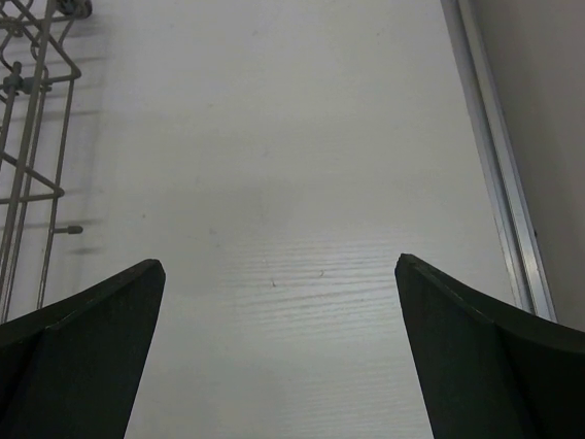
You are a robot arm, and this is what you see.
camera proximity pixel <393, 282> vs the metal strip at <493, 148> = pixel <393, 282>
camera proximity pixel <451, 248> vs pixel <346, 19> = pixel <451, 248>
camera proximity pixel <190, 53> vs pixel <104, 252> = pixel <104, 252>
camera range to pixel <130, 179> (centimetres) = 35
